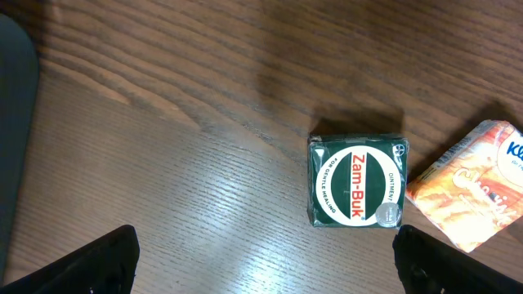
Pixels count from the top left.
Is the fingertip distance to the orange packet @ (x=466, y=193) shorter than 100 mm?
no
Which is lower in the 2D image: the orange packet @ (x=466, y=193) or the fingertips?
the fingertips
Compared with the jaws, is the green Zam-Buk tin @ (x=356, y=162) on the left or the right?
right
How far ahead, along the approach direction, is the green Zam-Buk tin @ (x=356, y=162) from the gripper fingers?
8.0 cm
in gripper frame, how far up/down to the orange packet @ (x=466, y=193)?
down by 2.7 cm
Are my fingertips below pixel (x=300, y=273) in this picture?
no
